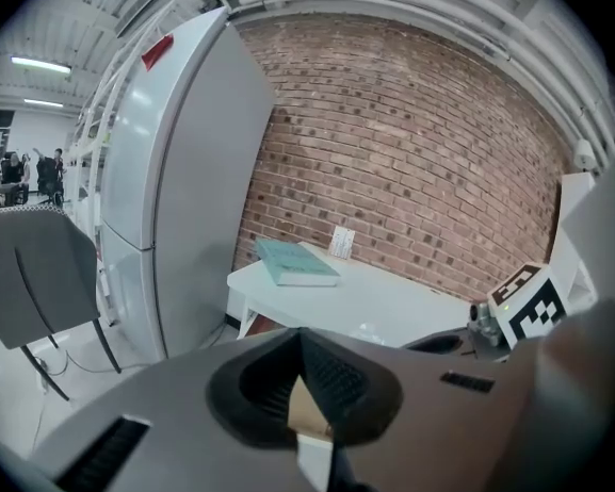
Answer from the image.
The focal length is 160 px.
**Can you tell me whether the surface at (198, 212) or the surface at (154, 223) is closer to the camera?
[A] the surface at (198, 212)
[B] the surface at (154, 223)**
B

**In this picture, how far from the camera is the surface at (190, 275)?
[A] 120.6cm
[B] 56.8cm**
B

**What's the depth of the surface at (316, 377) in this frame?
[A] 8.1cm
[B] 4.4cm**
A

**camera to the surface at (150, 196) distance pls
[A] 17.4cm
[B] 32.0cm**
B

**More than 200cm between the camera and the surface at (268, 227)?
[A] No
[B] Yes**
A

